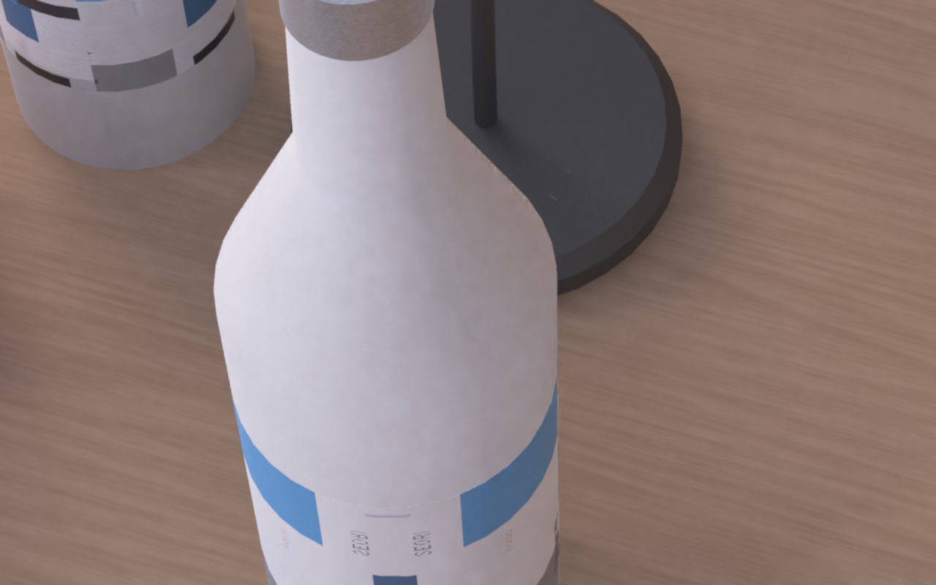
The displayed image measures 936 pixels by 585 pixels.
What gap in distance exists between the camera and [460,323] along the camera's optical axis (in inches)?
23.55

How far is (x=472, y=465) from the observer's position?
0.631 meters

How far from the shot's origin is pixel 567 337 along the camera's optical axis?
83.7cm

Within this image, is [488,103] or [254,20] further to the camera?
[254,20]

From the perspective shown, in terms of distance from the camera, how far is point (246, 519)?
0.807 metres

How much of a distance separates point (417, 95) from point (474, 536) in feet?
0.463

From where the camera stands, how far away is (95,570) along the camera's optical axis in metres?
0.800

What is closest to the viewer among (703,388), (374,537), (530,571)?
(374,537)

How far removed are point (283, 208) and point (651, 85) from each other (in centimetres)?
29.4

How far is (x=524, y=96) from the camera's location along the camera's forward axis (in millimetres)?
864

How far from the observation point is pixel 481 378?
60.8 cm

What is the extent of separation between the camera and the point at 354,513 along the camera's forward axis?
2.106 feet

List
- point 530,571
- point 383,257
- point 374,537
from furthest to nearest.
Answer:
point 530,571 → point 374,537 → point 383,257

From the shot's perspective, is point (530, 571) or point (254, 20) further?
point (254, 20)

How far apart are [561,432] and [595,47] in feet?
0.420

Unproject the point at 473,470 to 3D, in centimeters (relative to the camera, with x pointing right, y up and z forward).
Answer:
(0.1, -4.0, 63.3)

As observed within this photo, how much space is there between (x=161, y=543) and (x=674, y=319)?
0.540ft

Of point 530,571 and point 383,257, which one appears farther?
point 530,571

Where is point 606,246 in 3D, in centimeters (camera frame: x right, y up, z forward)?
(4.1, 1.4, 83.6)

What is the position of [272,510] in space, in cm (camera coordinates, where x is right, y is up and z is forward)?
(-4.6, -5.1, 66.8)

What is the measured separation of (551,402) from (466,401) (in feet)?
0.153

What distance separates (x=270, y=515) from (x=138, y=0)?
0.199 metres

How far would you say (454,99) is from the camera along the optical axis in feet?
2.834
